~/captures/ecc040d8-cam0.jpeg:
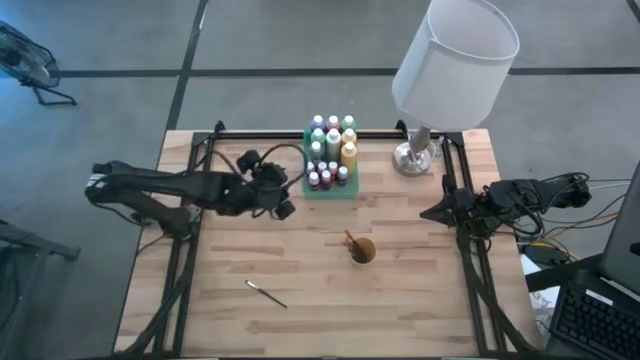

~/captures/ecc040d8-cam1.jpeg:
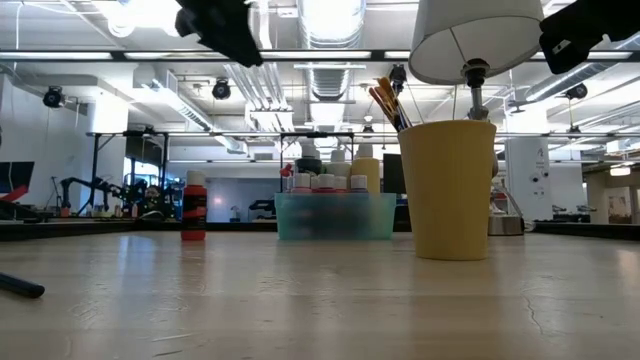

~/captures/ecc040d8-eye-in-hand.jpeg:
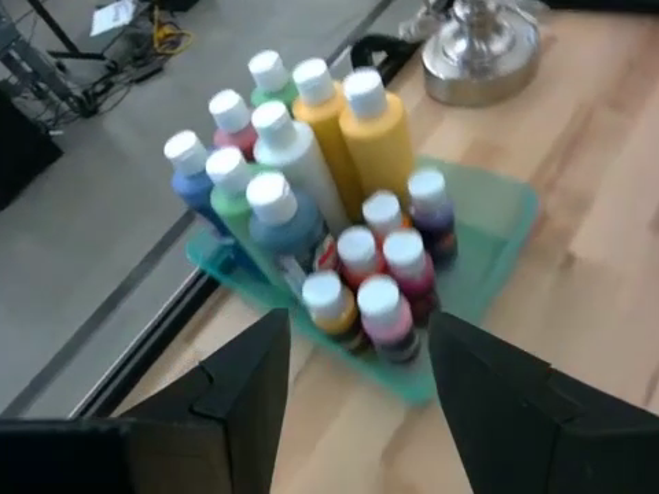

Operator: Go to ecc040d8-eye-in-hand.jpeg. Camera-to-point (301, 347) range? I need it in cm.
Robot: 39.1 centimetres
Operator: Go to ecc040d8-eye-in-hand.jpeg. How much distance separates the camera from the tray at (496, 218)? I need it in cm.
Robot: 40.8 centimetres
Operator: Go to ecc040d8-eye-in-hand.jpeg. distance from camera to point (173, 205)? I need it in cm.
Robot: 189.8 centimetres
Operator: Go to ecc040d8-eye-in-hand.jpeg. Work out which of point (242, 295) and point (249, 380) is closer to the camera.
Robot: Point (249, 380)
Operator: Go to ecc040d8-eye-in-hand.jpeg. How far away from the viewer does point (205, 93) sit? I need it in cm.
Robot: 232.7 centimetres
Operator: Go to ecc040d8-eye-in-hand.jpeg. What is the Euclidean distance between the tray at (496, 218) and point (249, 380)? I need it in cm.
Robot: 38.0 centimetres
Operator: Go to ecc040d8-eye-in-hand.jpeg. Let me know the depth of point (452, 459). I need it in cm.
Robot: 30.9 centimetres
